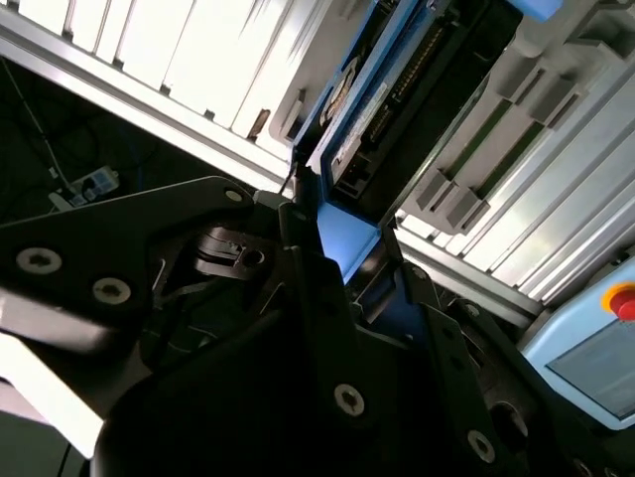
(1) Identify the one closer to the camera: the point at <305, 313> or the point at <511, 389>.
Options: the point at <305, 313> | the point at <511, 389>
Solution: the point at <305, 313>
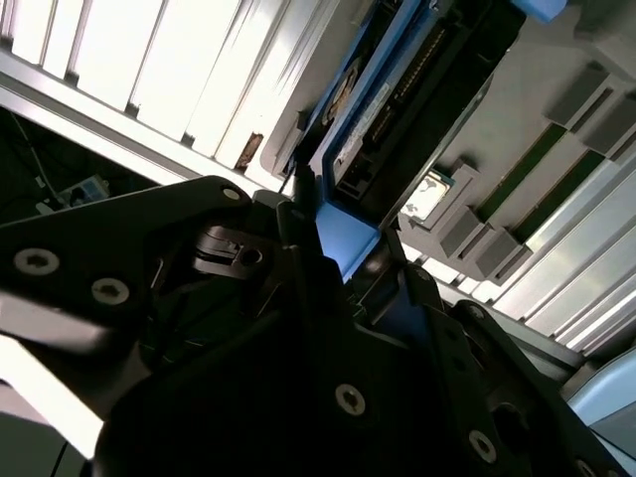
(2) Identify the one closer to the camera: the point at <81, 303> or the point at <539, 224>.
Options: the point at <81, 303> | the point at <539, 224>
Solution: the point at <81, 303>
